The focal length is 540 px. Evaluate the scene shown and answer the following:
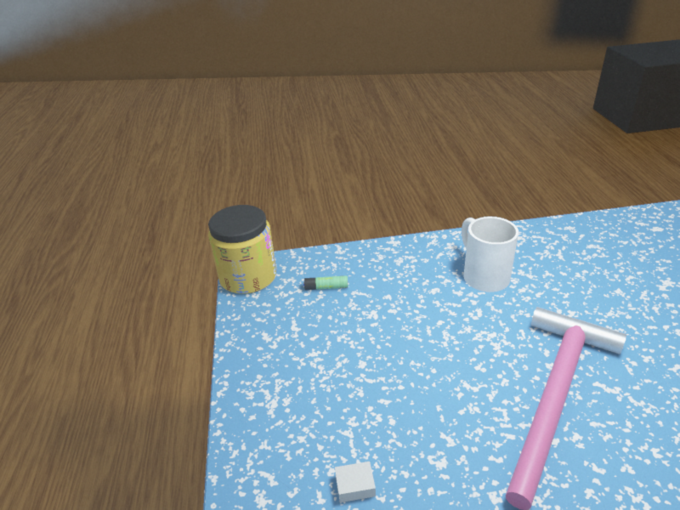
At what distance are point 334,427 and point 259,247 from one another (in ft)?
0.925

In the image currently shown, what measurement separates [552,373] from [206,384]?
1219mm

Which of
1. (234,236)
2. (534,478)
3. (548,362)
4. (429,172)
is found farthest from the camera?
(429,172)

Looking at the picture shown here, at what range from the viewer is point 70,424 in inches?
60.79

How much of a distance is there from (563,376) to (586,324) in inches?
3.93

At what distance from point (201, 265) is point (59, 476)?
2.959 ft

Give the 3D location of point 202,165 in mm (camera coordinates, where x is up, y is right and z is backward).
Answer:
(464, -711, -2806)

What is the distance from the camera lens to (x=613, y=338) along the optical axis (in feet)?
2.204

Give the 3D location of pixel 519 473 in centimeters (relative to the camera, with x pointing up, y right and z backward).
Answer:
(-21.6, 17.8, -53.7)

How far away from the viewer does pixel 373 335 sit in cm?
73.2

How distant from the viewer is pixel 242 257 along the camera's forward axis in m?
0.769

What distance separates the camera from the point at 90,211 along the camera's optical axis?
249.5 cm

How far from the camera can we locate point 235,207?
80.8 cm

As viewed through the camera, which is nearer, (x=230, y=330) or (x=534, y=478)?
(x=534, y=478)

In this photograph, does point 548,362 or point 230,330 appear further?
point 230,330

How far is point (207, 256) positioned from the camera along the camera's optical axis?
2162mm

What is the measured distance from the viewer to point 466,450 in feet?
1.925

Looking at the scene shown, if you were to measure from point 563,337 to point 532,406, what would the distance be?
11.3cm

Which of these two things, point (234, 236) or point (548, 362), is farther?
point (234, 236)

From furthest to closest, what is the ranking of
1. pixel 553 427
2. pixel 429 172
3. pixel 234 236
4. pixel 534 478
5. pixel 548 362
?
pixel 429 172 → pixel 234 236 → pixel 548 362 → pixel 553 427 → pixel 534 478

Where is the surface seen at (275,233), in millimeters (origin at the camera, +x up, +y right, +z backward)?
(91, -268, -2266)

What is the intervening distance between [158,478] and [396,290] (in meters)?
0.961

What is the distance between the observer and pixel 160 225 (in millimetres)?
2363
